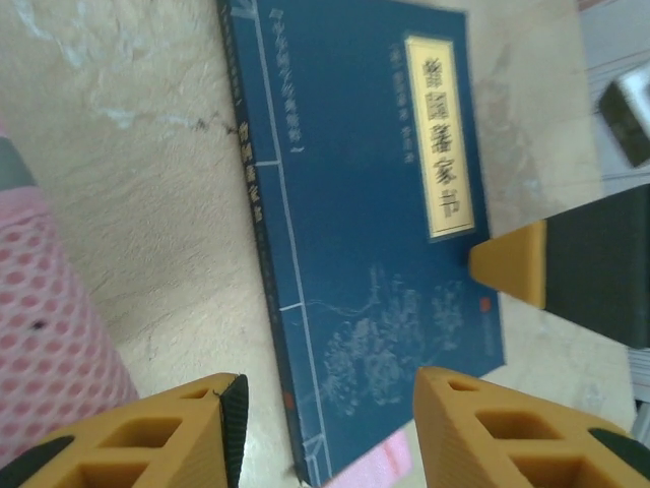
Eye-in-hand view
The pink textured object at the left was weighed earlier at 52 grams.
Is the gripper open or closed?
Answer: It is open.
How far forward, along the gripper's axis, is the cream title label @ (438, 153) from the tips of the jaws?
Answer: 0.116 m
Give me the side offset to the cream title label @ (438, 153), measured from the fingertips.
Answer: Right by 0.053 m
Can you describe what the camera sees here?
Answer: A dark blue book with Chinese writing and a pale title panel lies on a worn, light-coloured surface. A pink textured object is at the left, and a black and orange object reaches in from the right. Orange and black gripper fingers show at the bottom of the view.
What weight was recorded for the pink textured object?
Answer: Its recorded weight was 52 grams.
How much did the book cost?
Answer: I can't tell the book's price from the photo.
